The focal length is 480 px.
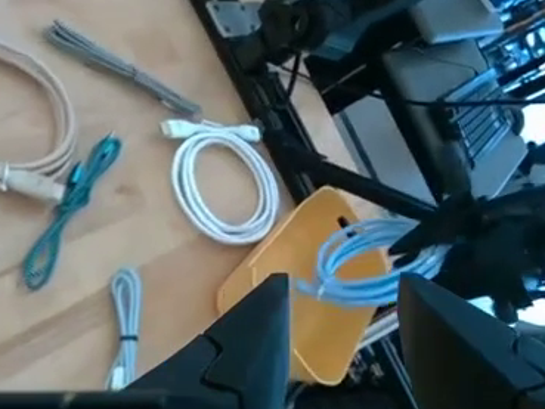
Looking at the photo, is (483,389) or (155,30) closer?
(483,389)

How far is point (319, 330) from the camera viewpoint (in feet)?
1.768

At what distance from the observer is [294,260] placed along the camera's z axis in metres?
0.556

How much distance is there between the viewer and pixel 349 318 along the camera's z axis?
20.92 inches

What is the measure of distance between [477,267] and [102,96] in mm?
389

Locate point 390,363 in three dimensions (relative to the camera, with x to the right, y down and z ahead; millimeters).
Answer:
(158, 213, 631)

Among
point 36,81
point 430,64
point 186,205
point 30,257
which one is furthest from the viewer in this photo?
point 430,64

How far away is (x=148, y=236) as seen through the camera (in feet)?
1.510

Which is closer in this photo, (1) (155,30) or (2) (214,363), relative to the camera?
(2) (214,363)

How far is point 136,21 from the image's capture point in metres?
0.544

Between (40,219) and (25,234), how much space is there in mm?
18

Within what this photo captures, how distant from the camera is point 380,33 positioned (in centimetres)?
83.1

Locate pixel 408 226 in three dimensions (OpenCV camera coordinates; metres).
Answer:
(0.142, 0.023, 0.493)

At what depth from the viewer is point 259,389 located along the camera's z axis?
69mm

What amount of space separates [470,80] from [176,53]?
2.518 feet

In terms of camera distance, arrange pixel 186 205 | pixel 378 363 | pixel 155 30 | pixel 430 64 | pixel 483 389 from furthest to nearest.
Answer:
pixel 430 64, pixel 378 363, pixel 155 30, pixel 186 205, pixel 483 389

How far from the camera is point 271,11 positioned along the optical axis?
576mm

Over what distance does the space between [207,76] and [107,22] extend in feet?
0.425

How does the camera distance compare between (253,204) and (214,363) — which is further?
(253,204)

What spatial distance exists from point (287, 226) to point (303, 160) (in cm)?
10.7

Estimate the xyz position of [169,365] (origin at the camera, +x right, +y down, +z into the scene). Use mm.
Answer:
(-14, 22, 66)

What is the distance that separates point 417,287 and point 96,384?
0.358 metres

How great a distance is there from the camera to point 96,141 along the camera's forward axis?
1.503ft
